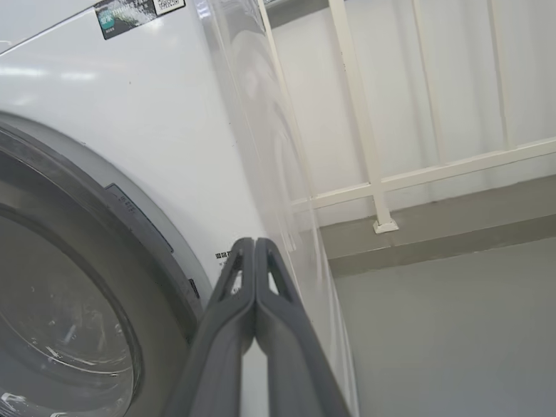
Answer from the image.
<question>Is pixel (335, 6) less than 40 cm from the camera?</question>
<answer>No</answer>
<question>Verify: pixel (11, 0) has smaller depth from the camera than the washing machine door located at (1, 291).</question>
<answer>Yes</answer>
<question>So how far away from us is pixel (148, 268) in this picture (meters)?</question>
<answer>Looks like 0.227 m.</answer>
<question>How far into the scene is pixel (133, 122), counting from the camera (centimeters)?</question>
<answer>I'd say 23.0 cm.</answer>
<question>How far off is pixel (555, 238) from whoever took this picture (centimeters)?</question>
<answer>99.9 cm, roughly.</answer>
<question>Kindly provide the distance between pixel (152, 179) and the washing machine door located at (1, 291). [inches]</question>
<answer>Approximately 11.4 in.</answer>
